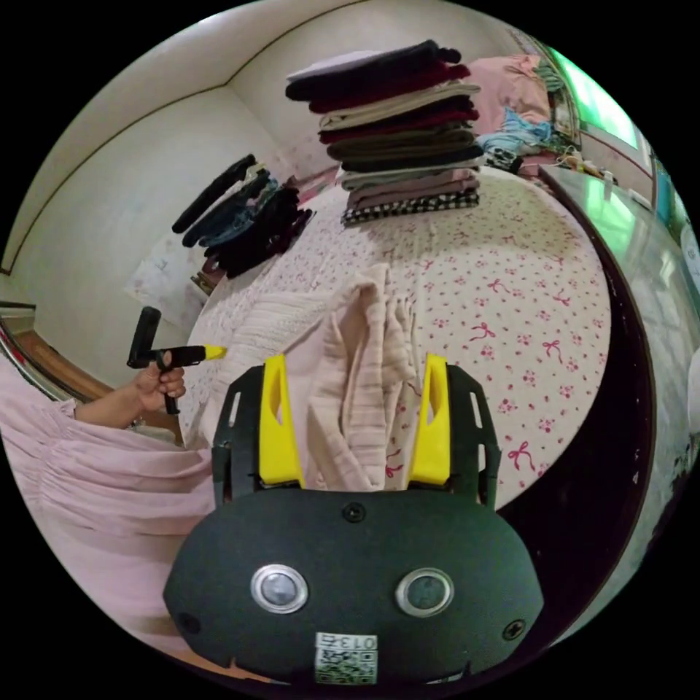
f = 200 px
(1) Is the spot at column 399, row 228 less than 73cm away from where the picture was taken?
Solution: Yes.
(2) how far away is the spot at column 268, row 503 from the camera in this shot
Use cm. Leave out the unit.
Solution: 4.6
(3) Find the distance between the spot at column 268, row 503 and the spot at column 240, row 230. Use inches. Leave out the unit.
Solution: 33.5
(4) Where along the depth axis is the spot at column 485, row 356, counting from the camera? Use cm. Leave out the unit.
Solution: 22.5
